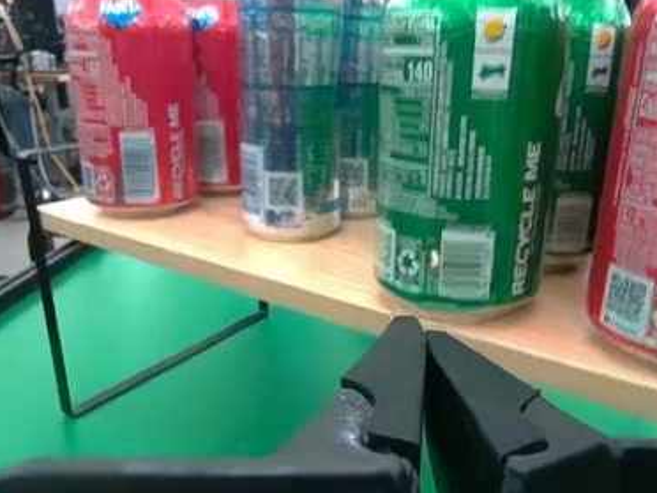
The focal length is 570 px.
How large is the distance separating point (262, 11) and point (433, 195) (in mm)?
137

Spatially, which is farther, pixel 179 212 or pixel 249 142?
pixel 179 212

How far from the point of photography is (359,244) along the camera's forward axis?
0.304 m

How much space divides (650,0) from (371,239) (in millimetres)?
179

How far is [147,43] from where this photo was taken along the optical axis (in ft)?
1.010

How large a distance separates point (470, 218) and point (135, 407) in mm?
326

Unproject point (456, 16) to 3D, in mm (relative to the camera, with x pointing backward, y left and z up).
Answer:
(-175, -40, 71)

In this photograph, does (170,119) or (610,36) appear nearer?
(610,36)

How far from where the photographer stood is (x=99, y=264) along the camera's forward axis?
685 millimetres

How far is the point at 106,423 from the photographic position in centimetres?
40.7

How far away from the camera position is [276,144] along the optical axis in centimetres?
28.7

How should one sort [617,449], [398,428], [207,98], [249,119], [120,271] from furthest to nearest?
[120,271] > [207,98] > [249,119] > [398,428] > [617,449]

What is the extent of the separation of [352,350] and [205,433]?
0.152 m

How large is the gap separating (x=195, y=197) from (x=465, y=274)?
0.213 metres

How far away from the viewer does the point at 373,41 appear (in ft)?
1.020

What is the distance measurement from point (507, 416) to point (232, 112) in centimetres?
33.3

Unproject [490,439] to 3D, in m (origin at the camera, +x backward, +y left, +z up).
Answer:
(-0.064, -0.019, -0.022)

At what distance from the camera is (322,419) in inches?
2.66

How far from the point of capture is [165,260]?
0.301 metres

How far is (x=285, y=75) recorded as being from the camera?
27.6 cm

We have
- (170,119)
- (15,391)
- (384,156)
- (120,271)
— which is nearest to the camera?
(384,156)

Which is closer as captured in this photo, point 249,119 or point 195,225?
point 249,119

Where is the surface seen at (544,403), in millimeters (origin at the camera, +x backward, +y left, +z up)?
(-70, -27, -20)
